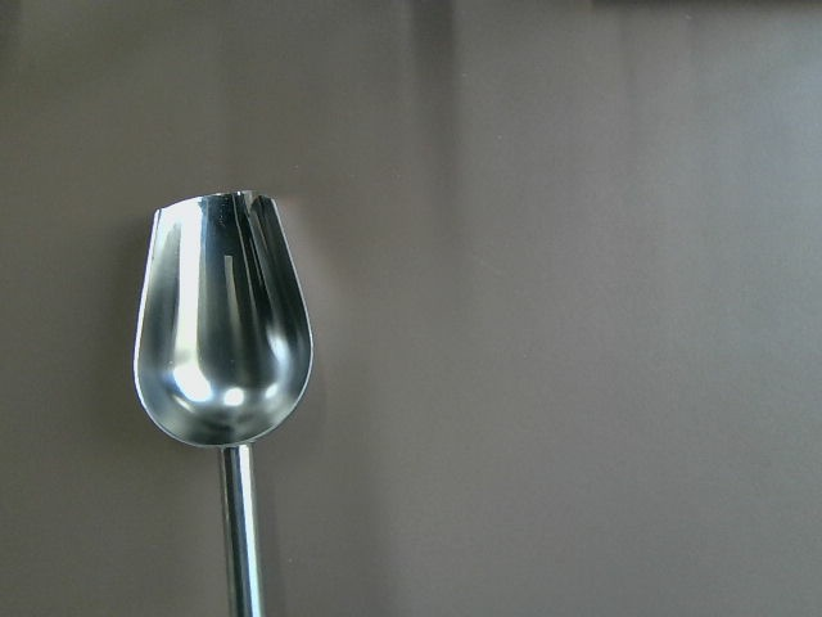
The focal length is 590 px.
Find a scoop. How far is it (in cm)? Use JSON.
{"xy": [224, 350], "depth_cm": 33.1}
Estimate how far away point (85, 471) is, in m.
0.36
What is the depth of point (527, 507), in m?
0.35
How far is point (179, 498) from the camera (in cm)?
36.1
